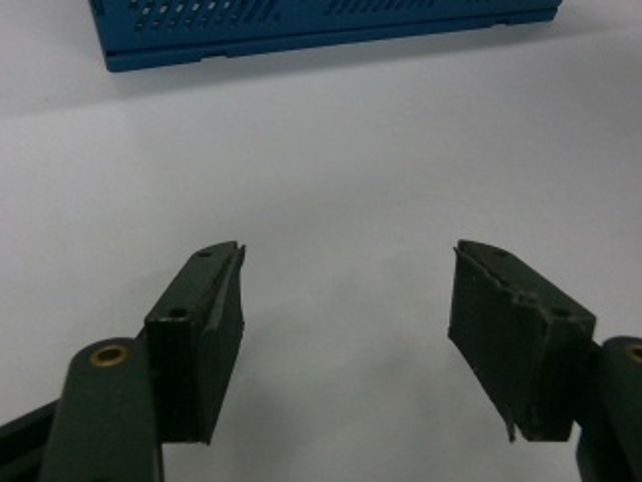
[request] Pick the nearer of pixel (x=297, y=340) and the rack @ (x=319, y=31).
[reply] pixel (x=297, y=340)
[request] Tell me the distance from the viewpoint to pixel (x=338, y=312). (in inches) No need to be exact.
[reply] approx. 5 in
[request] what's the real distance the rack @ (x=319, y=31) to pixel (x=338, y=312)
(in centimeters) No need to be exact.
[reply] approx. 14 cm
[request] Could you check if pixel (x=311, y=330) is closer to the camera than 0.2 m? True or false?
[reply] true
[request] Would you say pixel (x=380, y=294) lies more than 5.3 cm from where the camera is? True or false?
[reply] true
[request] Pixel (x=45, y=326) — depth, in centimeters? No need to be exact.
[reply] approx. 11 cm
